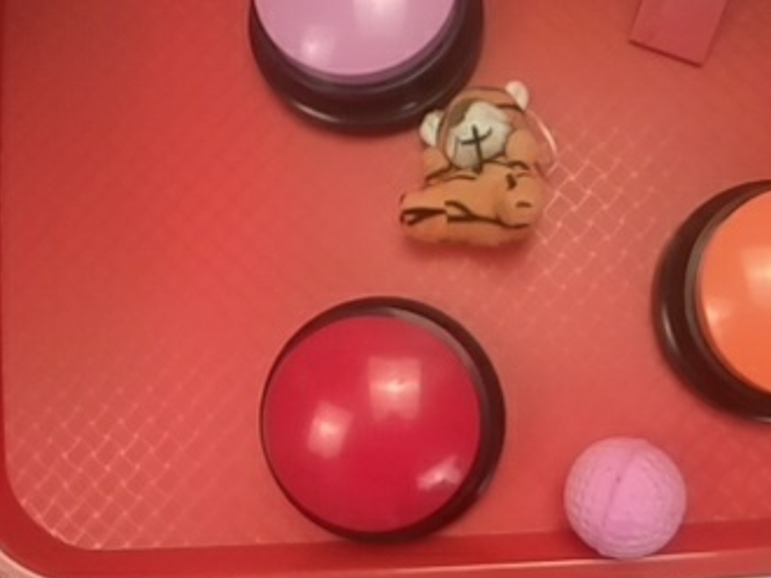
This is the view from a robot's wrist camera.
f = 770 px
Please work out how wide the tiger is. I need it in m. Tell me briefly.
Close to 0.048 meters.

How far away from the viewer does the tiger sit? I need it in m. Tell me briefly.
Looks like 0.252 meters.

